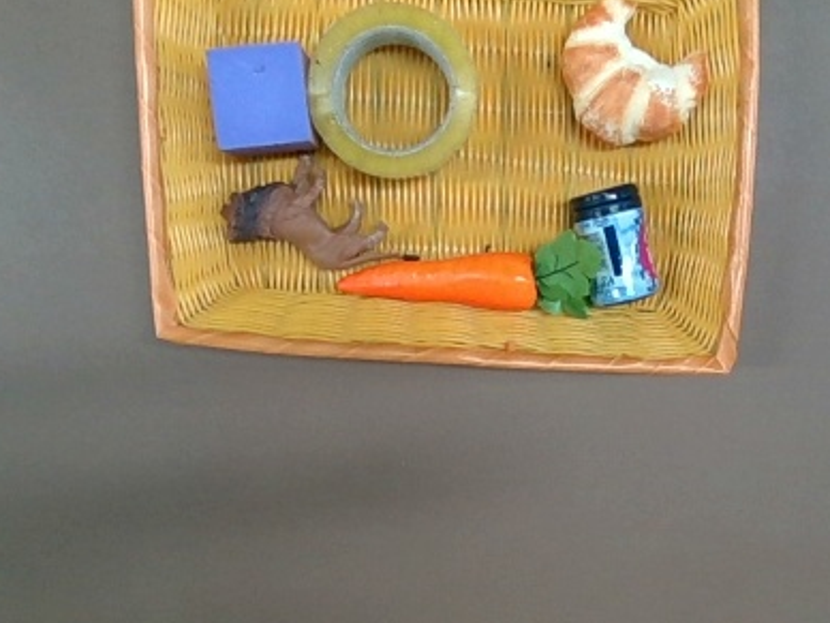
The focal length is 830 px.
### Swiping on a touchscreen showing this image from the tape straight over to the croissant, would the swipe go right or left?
Right.

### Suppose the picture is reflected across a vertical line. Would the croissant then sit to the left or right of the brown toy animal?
Left.

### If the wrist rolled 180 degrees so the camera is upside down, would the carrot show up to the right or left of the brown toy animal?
Left.

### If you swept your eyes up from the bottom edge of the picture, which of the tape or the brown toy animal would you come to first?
The brown toy animal.

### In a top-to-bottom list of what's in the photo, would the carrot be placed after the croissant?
Yes.

